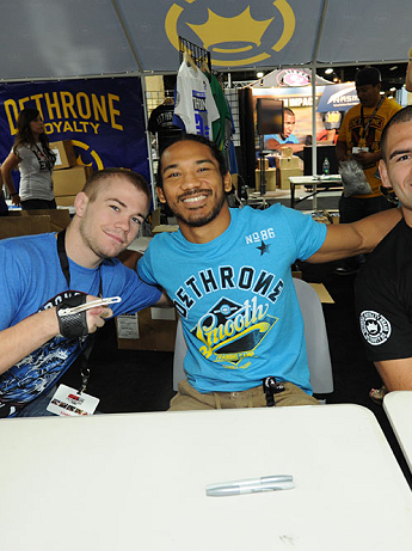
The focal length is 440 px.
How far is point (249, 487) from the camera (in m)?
0.815
